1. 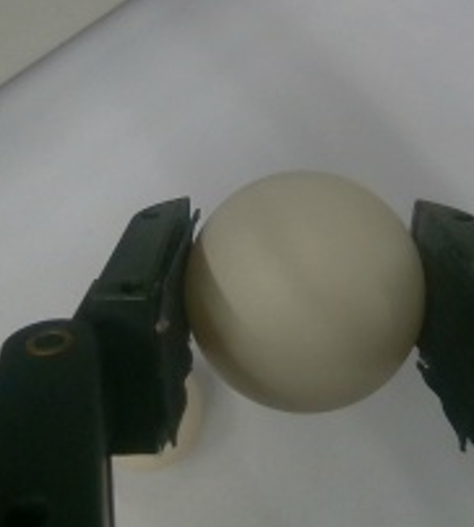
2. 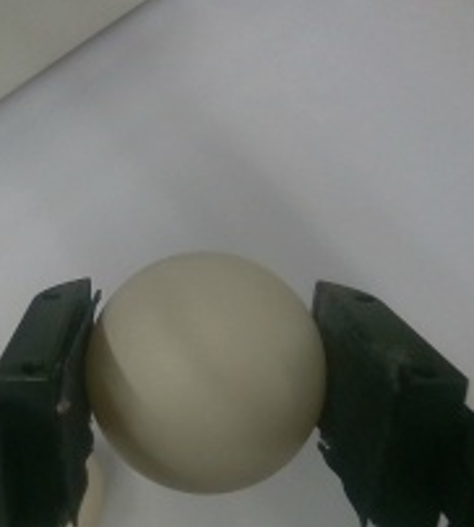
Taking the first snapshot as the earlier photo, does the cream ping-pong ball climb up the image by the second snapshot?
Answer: no
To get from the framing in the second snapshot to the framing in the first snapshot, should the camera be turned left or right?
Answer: left
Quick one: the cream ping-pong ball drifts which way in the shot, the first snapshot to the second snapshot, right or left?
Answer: left
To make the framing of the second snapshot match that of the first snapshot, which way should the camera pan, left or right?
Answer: left
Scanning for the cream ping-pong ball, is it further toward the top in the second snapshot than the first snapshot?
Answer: no
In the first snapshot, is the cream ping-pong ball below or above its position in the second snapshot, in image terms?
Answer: above
